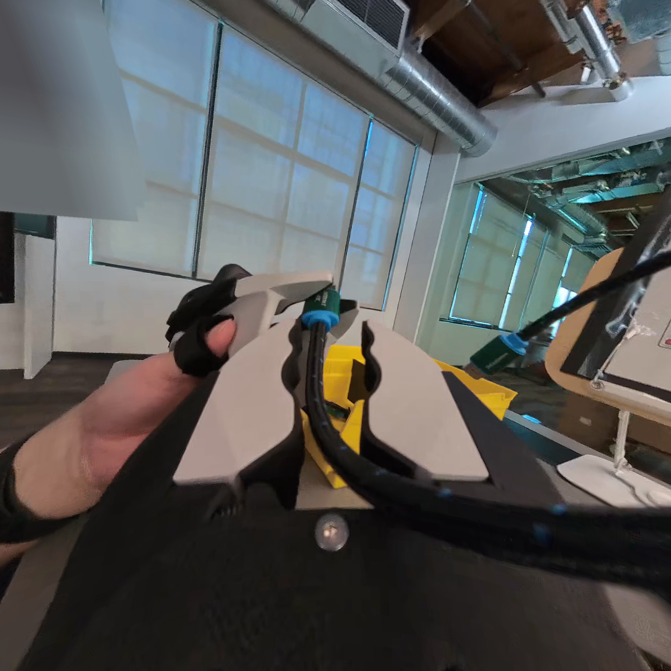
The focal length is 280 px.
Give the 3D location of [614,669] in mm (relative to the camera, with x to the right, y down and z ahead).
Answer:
(38, 46, 39)

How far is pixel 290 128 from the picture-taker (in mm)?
2685

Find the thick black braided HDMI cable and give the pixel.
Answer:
[316, 392]

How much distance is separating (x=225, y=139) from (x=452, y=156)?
8.112ft

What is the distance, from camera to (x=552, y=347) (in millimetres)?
431

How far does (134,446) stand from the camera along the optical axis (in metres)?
0.172

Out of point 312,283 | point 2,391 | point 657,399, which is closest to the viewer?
point 312,283

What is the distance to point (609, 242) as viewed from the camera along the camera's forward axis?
194.54 inches

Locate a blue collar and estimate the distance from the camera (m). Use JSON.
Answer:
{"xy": [320, 320], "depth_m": 0.140}

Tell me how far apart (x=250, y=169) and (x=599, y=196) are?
4.239 metres

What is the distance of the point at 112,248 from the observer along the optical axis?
2.202 metres

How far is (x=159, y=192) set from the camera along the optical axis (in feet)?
7.472

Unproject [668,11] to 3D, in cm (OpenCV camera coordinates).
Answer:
(184.8, -180.2, 156.3)

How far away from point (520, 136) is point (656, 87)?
908 millimetres

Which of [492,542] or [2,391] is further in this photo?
[2,391]

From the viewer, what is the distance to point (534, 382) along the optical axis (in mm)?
4902

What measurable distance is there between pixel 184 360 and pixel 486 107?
4.226 metres

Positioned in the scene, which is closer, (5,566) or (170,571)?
(170,571)

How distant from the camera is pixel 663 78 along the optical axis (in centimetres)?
197.1
